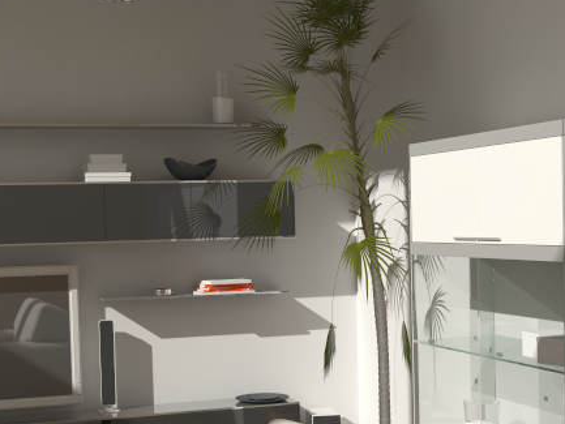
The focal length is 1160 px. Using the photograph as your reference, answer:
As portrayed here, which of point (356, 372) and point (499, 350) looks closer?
point (499, 350)

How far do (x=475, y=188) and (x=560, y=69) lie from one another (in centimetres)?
61

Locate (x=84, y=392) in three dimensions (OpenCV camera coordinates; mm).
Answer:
(-1056, 960, 6141)

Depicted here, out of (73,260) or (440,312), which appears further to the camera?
(73,260)

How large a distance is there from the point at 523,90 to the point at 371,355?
2.14 m

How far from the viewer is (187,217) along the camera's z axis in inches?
237

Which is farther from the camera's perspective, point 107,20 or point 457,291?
point 107,20

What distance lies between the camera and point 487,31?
5138 mm

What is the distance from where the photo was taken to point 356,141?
5.60 metres

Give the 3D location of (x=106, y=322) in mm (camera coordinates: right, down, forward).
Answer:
(-921, 582, 6051)

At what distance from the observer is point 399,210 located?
605cm

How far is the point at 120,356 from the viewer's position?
20.4ft

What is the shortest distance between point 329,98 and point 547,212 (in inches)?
111

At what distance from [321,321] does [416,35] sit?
1.74m

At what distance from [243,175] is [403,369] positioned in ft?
4.58

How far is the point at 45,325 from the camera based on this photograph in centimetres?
599

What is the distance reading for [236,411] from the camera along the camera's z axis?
6095 mm

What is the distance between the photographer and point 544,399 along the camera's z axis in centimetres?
450

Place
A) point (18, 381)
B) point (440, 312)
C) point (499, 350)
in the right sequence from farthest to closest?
point (18, 381) → point (440, 312) → point (499, 350)

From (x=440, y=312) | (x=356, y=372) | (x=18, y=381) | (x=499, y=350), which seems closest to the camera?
(x=499, y=350)

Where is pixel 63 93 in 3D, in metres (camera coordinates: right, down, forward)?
(-1.15, -0.62, 6.13)

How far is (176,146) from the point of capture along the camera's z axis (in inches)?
249

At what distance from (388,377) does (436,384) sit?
26.9 inches
